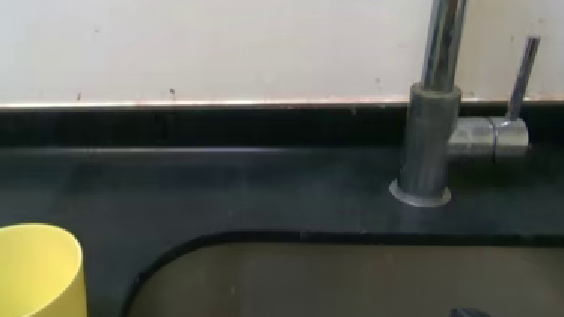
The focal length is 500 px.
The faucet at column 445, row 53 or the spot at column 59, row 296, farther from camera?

The faucet at column 445, row 53

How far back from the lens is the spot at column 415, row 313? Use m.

About 0.329 metres

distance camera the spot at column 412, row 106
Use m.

About 0.401 metres

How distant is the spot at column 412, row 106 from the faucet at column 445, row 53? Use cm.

About 4.5 centimetres

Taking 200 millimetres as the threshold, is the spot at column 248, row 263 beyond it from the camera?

Yes

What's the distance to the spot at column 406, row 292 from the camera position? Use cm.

About 34.4 centimetres

